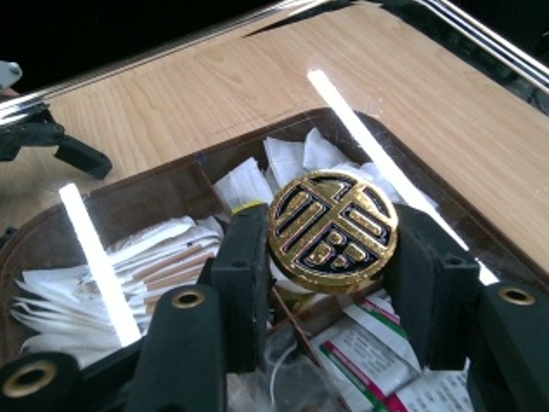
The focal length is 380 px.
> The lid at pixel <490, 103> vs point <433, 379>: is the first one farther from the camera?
yes
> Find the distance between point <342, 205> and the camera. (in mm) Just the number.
97
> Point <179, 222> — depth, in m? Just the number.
0.250
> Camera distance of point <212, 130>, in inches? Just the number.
14.3
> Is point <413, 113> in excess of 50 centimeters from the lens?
no
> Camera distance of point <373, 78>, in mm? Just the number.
410
